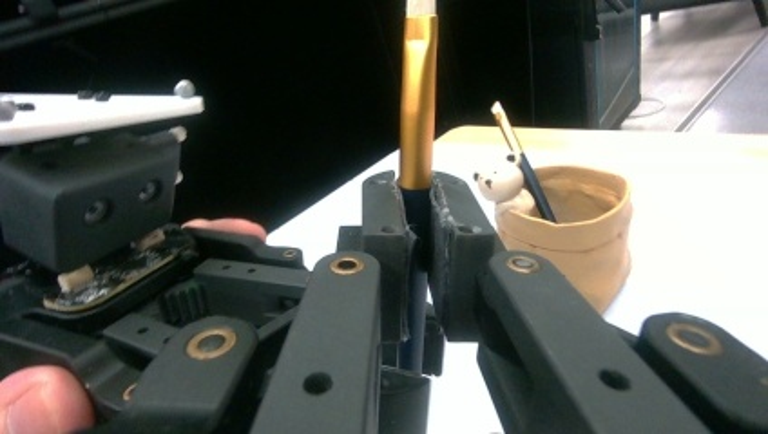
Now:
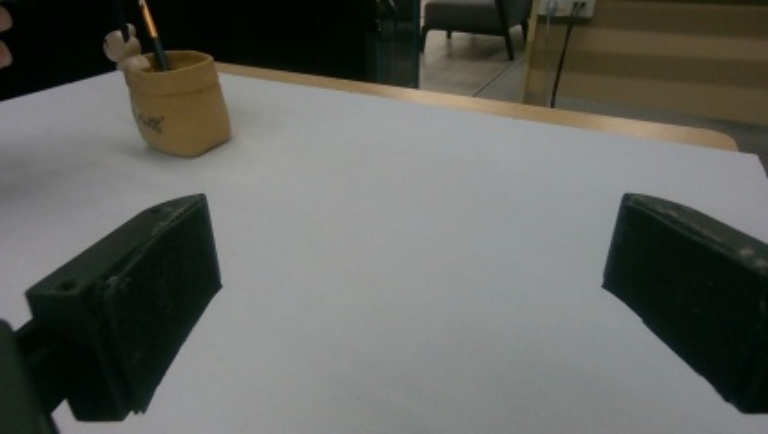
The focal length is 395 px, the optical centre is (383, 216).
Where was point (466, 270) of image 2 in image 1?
out of view
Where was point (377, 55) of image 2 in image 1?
[596, 66]
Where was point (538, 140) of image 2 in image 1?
out of view
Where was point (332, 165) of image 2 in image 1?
out of view
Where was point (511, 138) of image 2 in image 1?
out of view
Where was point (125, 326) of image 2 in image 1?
on the gripper
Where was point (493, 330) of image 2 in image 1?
out of view
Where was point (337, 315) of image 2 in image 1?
out of view
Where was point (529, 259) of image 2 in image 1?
out of view
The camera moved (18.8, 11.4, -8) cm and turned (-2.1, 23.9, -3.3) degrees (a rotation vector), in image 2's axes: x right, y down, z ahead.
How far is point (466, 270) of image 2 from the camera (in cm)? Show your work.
Same point in image 1: out of view, so can't triangulate
Depth by eye ≈ 22.5 cm
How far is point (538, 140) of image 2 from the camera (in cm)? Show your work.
Same point in image 1: out of view, so can't triangulate
Depth by eye ≈ 35.9 cm
